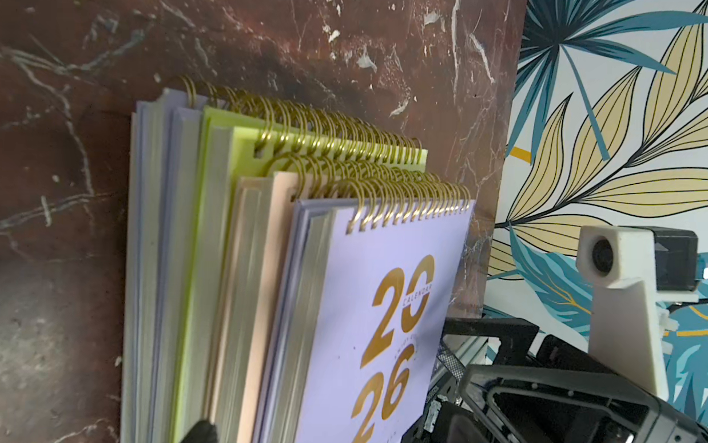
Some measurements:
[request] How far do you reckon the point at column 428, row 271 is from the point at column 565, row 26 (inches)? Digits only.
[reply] 25.7
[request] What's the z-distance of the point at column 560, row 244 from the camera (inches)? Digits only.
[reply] 26.9
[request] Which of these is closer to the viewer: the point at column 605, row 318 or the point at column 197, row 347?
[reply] point at column 197, row 347
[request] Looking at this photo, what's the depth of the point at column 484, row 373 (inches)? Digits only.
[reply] 7.4
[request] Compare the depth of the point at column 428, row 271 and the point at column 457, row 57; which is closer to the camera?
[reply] point at column 428, row 271
